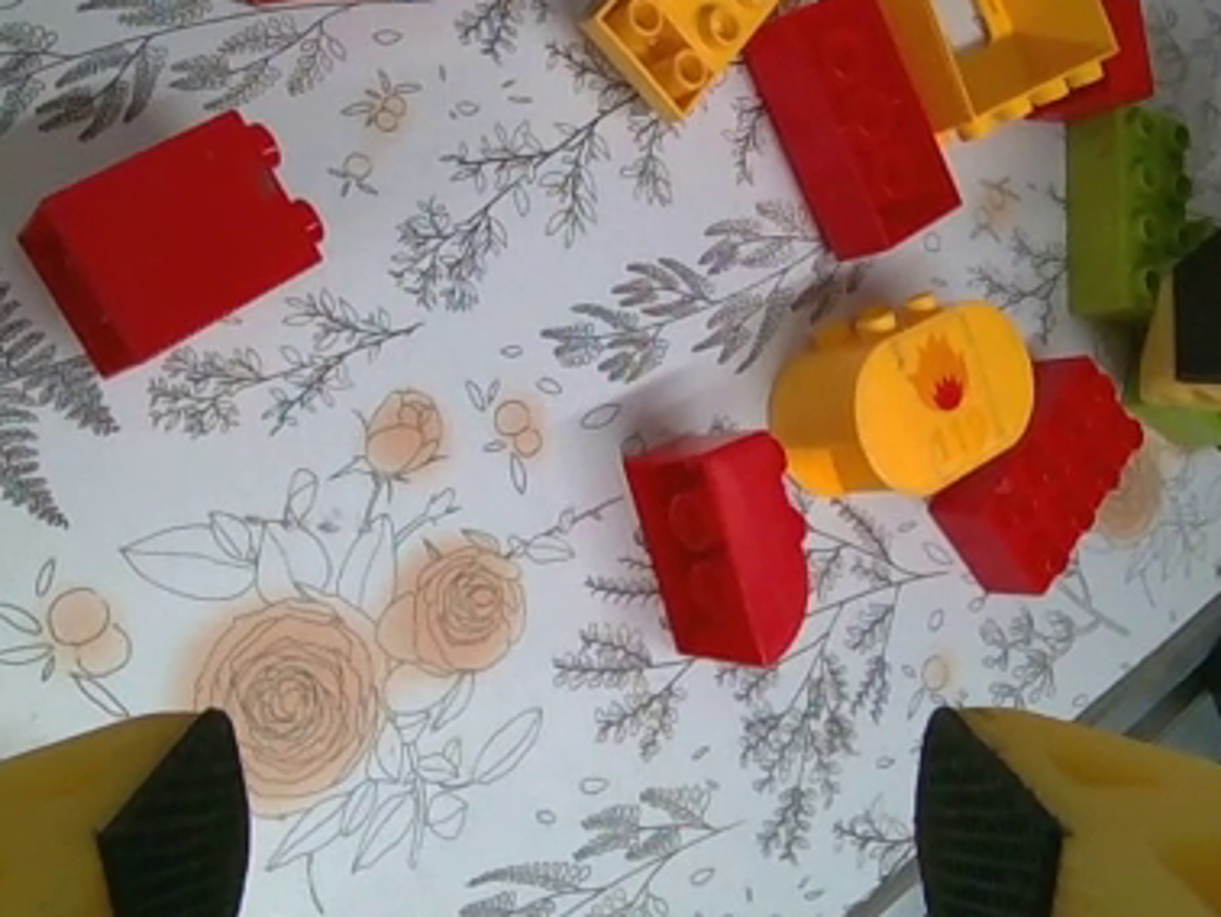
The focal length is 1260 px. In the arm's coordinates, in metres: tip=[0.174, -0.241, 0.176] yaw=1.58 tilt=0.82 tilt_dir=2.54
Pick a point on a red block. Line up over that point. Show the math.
Red block: pixel (182, 234)
Going straight down, the gripper lands at: (118, 649)
Error right in the image ≈ 0.000 m
Error up in the image ≈ 0.071 m
Image right, in the arm's axes = (cos(yaw), sin(yaw)) = (cos(1.58), sin(1.58)) = (-0.009, 1.000)
Image up, in the arm's axes = (-sin(yaw), cos(yaw)) = (-1.000, -0.009)
Move = error right * image right + error up * image up = 0.000 * (-0.009, 1.000) + 0.071 * (-1.000, -0.009) = (-0.071, -0.001) m
Target = tip + move = (0.174, -0.241) + (-0.071, -0.001) = (0.103, -0.242) m
Distance to move = sqrt((-0.071)^2 + (-0.001)^2) = 0.071 m
Lined up before moving (within 0.02 m)? 0.071 >= 0.02, so no
